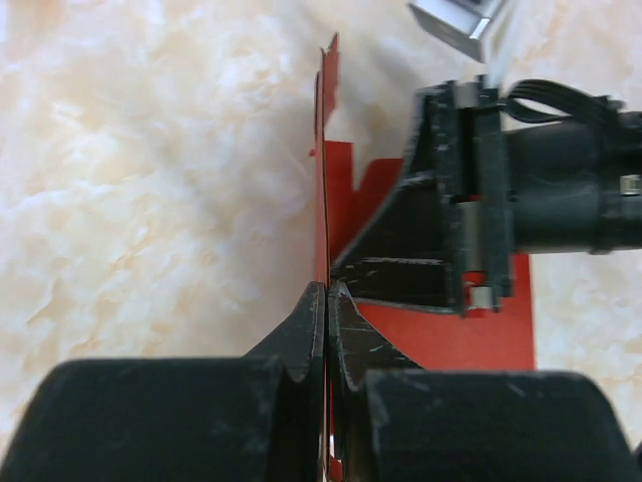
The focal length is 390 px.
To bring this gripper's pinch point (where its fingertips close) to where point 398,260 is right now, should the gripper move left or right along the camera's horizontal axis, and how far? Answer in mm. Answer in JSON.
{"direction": "right", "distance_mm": 34}

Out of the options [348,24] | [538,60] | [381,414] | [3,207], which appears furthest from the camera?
[538,60]

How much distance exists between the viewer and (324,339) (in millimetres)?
91

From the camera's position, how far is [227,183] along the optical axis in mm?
230

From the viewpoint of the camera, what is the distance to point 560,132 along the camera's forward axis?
6.00 inches

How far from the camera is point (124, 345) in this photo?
0.211 meters

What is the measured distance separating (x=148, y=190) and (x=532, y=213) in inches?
7.70

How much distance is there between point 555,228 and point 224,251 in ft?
0.545

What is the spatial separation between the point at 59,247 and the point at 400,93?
0.222 meters

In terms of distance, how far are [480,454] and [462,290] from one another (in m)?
0.137

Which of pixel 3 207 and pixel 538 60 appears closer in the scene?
pixel 3 207

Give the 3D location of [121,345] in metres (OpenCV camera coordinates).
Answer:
(-0.111, 0.057, 0.211)

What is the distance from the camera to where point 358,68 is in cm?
25.2

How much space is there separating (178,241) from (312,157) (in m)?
0.093

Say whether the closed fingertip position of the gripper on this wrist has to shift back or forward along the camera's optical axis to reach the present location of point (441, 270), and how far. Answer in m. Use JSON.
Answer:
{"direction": "forward", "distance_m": 0.029}

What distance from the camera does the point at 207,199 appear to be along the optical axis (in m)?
0.227

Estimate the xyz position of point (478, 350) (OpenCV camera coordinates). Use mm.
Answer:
(90, 64, 229)

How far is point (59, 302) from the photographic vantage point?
0.683 ft

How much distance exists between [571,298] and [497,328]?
7.2 centimetres

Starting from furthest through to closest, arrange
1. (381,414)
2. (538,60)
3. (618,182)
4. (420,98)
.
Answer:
1. (538,60)
2. (420,98)
3. (618,182)
4. (381,414)

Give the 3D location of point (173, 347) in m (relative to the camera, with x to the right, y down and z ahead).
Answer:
(-0.085, 0.059, 0.215)

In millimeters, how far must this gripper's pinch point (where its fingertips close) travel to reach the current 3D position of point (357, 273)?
56

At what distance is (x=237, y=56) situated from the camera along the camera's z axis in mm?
240

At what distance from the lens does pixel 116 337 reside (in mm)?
211

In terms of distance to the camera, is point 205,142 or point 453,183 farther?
point 205,142

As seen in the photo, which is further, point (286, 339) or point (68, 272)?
point (68, 272)

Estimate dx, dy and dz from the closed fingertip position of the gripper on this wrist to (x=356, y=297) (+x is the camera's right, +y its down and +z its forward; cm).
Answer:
(1.5, 1.0, 5.4)
